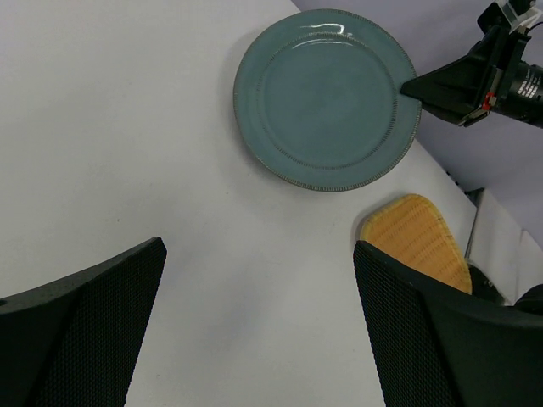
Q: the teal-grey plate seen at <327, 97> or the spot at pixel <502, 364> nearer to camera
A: spot at pixel <502, 364>
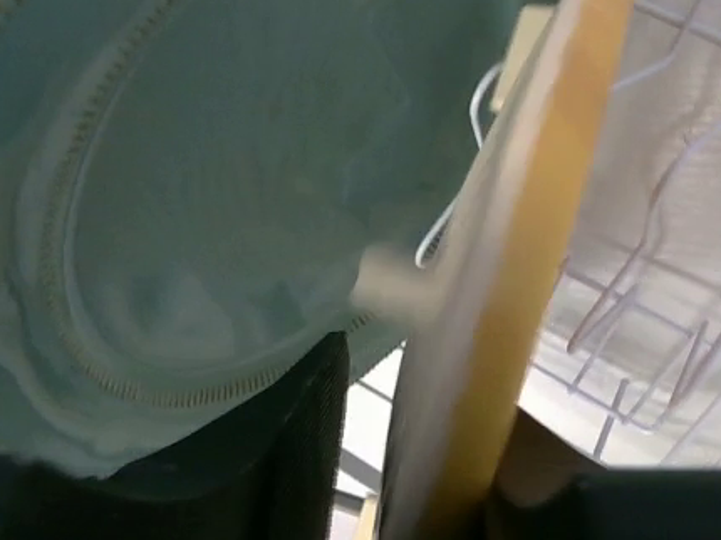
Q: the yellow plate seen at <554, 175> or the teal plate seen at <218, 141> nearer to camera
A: yellow plate
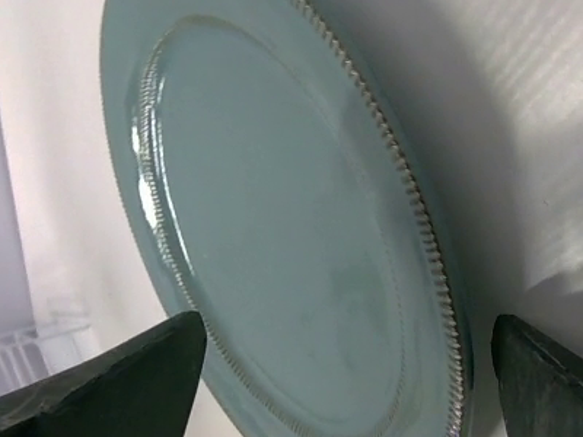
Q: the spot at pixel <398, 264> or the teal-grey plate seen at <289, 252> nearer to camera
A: spot at pixel <398, 264>
